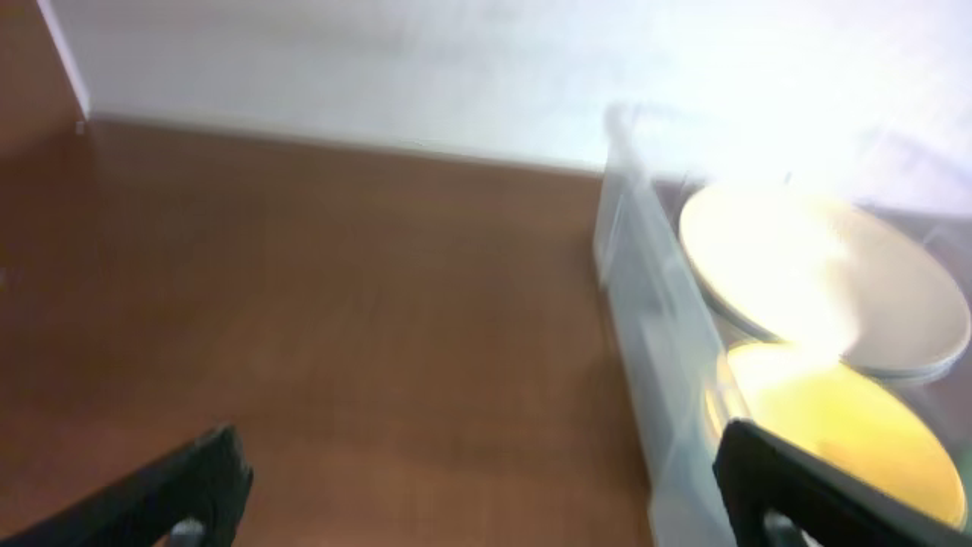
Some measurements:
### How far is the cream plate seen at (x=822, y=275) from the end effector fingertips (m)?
Around 0.442 m.

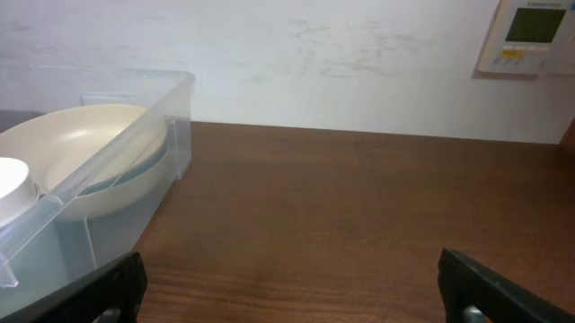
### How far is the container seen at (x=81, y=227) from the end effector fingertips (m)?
Around 0.198 m.

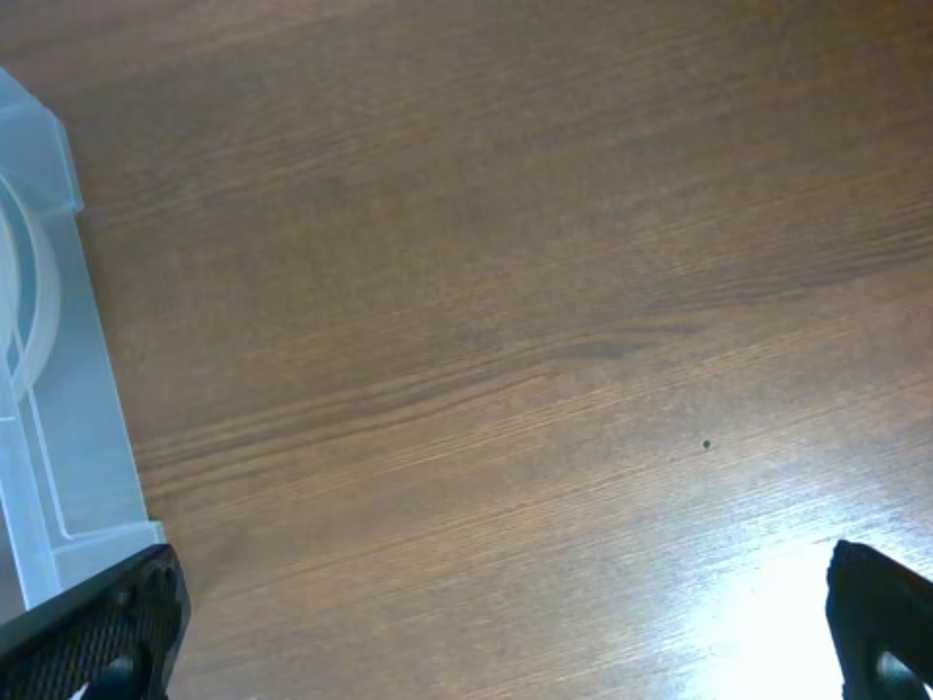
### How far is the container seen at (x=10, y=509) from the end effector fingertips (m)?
Around 0.257 m.

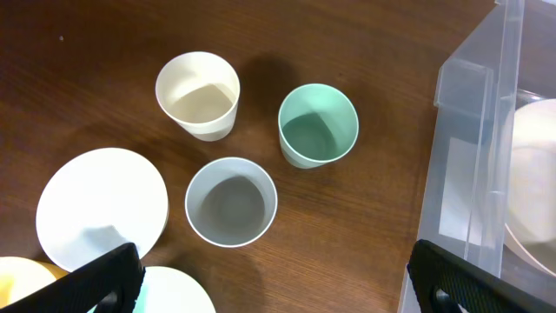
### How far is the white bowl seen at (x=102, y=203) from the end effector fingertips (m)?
Around 0.291 m.

